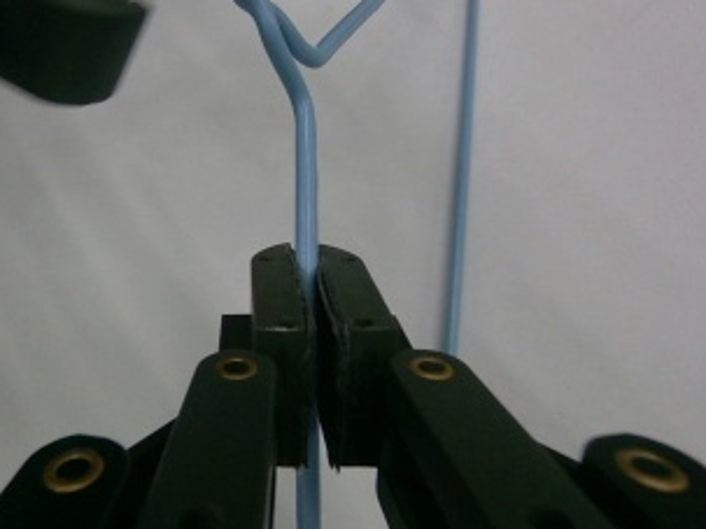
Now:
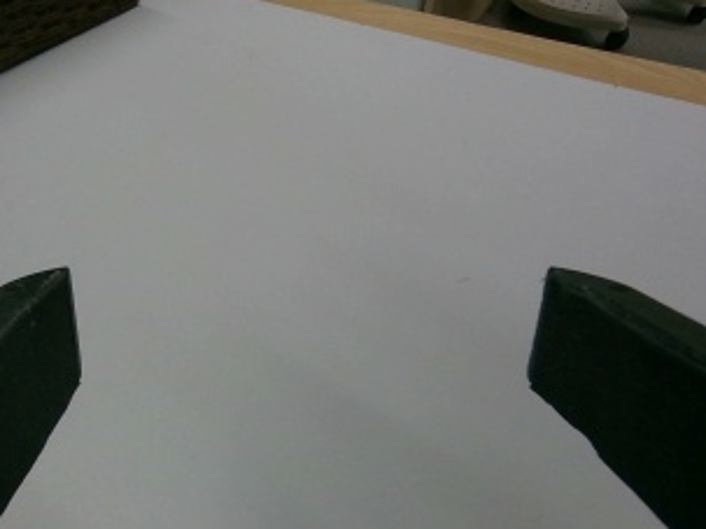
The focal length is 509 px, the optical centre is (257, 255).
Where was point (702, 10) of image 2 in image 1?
out of view
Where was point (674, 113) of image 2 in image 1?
out of view
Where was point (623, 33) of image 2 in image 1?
out of view
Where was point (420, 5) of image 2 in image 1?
out of view
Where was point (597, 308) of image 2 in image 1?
on the gripper
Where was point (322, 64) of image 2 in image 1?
out of view
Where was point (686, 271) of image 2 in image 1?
out of view
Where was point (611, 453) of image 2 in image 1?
on the gripper
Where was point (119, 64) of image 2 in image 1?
out of view
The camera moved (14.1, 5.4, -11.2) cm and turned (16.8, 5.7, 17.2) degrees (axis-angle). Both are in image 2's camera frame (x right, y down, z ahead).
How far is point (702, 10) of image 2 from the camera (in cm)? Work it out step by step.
In image 1: out of view, so can't triangulate
Estimated depth ~ 158.5 cm
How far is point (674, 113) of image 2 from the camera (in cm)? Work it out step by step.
In image 1: out of view, so can't triangulate
Estimated depth ~ 31.7 cm
